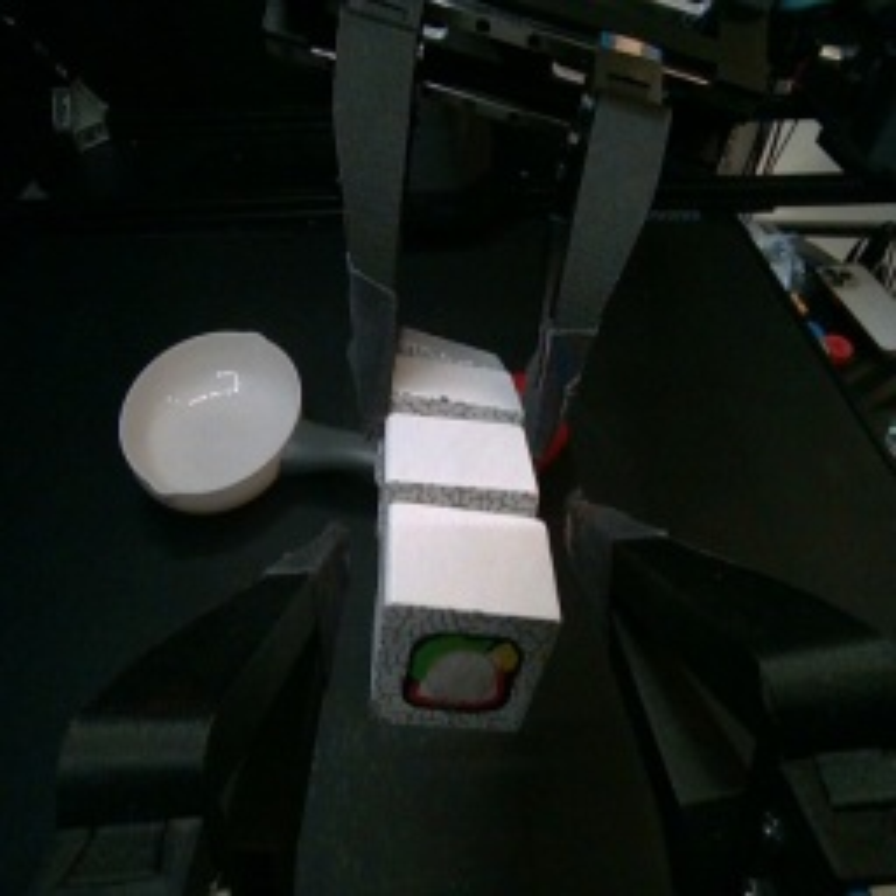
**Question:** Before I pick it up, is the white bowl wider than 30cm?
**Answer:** No

